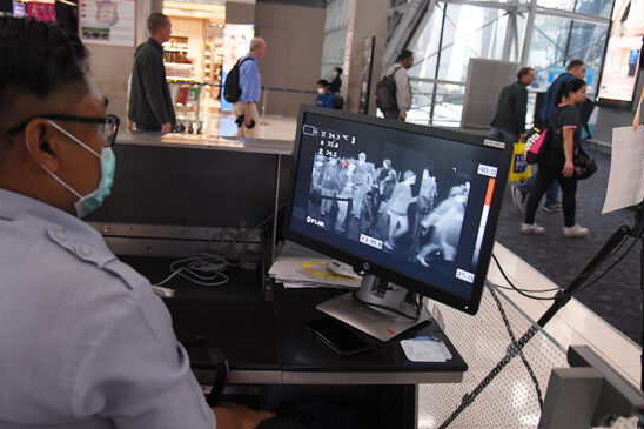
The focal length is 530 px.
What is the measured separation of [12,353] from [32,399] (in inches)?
2.7

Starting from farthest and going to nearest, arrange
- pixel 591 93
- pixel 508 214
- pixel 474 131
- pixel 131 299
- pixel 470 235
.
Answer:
1. pixel 591 93
2. pixel 474 131
3. pixel 508 214
4. pixel 470 235
5. pixel 131 299

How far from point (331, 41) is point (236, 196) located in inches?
597

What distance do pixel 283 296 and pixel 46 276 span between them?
0.92 m

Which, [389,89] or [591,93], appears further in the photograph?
[591,93]

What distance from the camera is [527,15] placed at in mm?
10881

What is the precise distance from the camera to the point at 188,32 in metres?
14.0

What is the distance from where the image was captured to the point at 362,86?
25.4 ft

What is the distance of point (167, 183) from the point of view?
6.36 feet

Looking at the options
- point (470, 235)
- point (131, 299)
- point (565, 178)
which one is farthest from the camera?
point (565, 178)

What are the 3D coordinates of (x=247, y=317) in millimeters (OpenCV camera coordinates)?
(-198, 274, 1411)

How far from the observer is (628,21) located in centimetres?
816

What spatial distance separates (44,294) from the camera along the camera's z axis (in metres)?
0.71

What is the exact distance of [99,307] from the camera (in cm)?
73

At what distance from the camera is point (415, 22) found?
1098 cm

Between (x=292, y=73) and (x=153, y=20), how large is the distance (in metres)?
11.2

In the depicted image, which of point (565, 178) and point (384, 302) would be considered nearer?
point (384, 302)

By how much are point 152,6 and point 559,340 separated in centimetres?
766

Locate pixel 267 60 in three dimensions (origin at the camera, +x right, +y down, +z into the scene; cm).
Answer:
(-157, -441, 1527)

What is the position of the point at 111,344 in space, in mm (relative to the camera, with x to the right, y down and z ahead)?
(-288, 178, 724)

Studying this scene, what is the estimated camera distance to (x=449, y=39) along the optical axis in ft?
36.9

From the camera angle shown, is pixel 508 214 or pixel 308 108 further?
pixel 508 214

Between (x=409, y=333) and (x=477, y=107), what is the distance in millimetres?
8057
